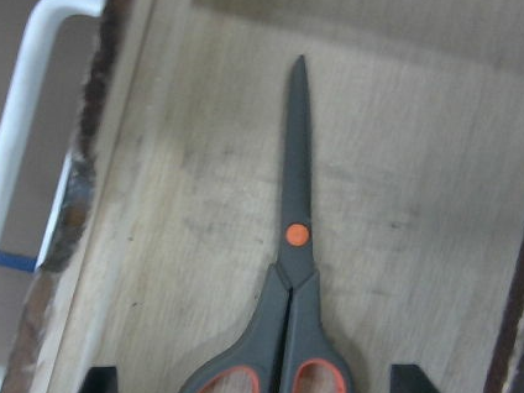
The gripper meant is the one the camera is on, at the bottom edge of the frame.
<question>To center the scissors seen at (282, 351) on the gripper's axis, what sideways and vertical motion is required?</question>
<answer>right 2.1 centimetres; down 2.8 centimetres</answer>
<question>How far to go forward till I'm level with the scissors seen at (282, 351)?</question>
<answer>around 9.5 centimetres</answer>
